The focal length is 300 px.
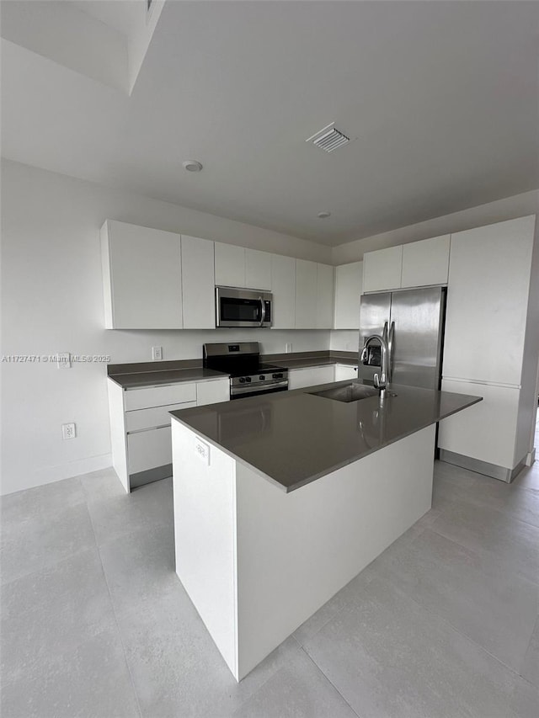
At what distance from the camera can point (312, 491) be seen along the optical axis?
1.32m

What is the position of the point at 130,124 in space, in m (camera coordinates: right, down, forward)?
(-0.87, -1.46, 1.86)

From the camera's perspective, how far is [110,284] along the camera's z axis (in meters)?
2.48

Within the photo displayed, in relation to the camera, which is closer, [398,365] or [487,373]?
[487,373]

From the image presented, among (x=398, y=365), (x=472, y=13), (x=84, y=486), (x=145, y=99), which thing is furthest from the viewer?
(x=398, y=365)

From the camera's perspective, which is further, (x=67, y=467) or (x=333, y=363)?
(x=333, y=363)

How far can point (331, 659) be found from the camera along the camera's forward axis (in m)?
1.22

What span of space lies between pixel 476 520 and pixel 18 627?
2713 mm

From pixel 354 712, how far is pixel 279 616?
1.21ft

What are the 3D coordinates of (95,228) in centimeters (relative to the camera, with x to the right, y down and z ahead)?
(-156, -117, 267)

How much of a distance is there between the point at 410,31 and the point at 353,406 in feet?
5.58

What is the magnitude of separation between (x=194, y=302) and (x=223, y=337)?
0.70 meters

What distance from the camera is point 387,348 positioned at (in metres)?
1.79

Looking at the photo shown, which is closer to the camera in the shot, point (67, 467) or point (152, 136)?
point (152, 136)

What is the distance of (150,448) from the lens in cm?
251

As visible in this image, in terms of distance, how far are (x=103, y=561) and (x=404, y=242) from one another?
432 cm

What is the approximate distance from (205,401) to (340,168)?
227 centimetres

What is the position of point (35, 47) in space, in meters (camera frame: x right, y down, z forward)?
(-1.08, -1.44, 1.37)

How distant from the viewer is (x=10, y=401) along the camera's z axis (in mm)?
2398

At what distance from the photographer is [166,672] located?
3.83ft

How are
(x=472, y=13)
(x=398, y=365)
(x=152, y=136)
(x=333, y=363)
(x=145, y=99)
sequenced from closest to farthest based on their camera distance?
(x=472, y=13) → (x=145, y=99) → (x=152, y=136) → (x=398, y=365) → (x=333, y=363)

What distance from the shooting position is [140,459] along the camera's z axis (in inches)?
97.2

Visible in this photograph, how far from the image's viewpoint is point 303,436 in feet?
4.01
